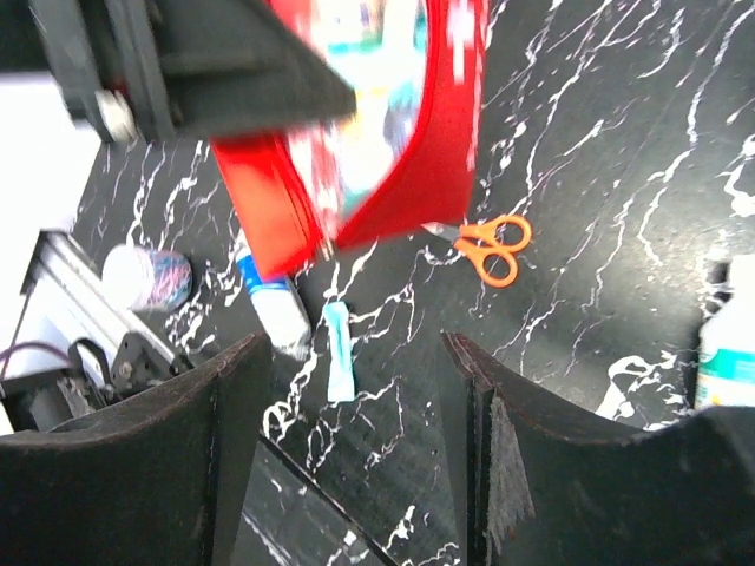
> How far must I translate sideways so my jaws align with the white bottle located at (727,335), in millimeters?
The arm's lateral step to align the jaws with the white bottle located at (727,335) is 173 mm right.
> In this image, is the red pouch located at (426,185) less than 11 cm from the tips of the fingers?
Yes.
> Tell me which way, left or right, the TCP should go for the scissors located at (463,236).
With respect to the fingers, the scissors located at (463,236) is located on the right.
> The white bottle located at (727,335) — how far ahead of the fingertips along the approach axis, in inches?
Depth-wise, along the approach, the white bottle located at (727,335) lies in front of the fingers by 1.4 in.
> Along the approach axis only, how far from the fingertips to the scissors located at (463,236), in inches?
Only counting the approach direction, the scissors located at (463,236) is forward of the fingertip plane by 5.7 in.
